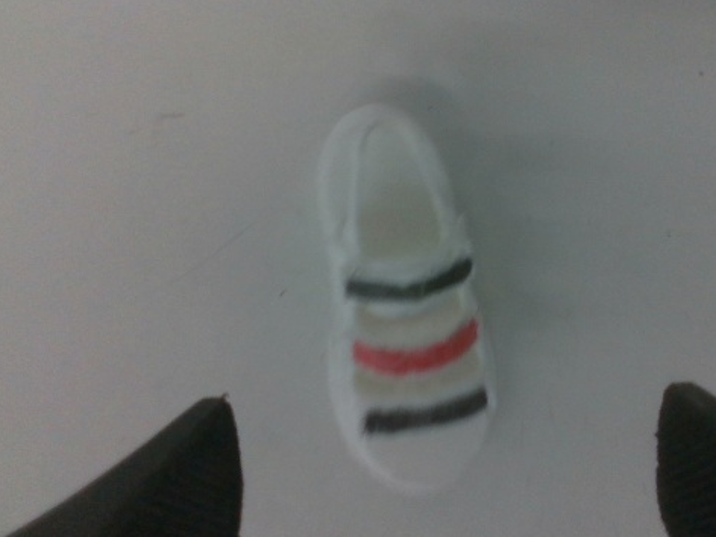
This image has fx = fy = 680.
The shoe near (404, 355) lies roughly 4.8 in from the fingertips.
